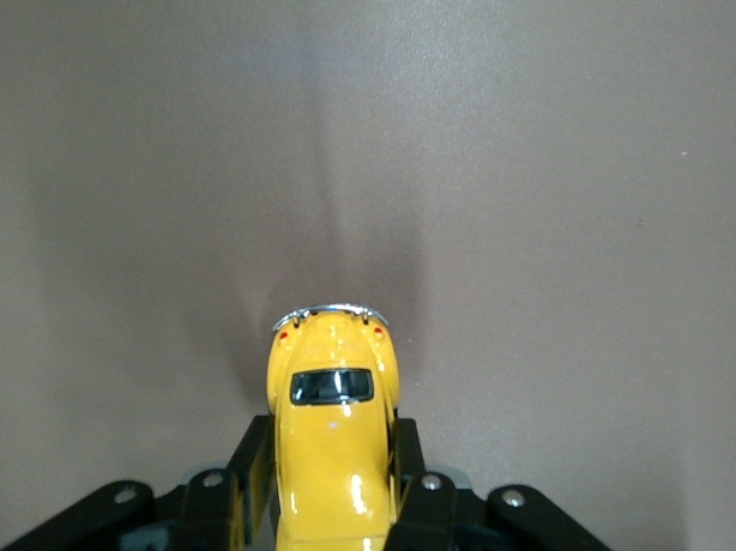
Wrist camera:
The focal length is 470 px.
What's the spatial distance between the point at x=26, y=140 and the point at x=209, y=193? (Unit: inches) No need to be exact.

Best guess: 3in.

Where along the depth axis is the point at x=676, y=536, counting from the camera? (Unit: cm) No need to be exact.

Roughly 18cm from the viewpoint.

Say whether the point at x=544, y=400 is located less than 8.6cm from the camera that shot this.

no

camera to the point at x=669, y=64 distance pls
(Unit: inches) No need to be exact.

It's about 7in away.

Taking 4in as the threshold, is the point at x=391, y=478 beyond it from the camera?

yes

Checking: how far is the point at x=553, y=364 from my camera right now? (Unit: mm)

Depth: 178mm.

